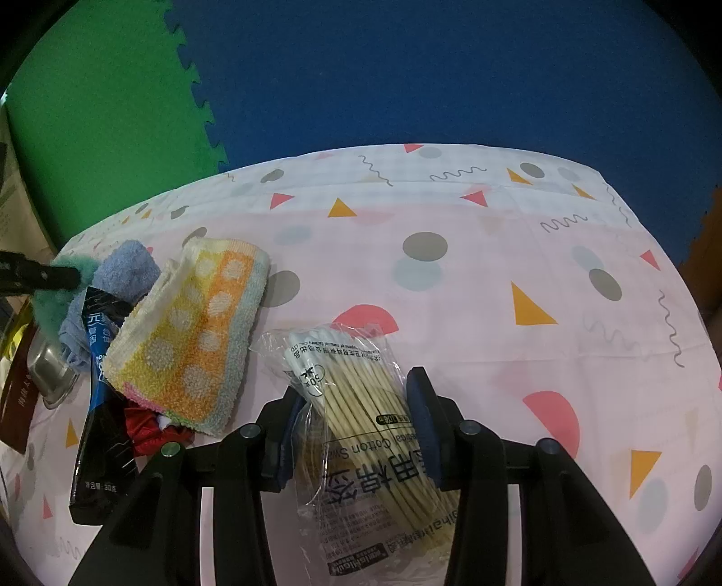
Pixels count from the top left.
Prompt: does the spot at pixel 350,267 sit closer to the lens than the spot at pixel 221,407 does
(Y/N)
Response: N

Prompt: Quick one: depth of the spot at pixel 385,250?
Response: 183 millimeters

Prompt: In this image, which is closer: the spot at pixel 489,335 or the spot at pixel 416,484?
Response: The spot at pixel 416,484

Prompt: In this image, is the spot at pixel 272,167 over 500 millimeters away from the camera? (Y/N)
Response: N

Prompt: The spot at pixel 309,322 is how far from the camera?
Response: 152 millimeters

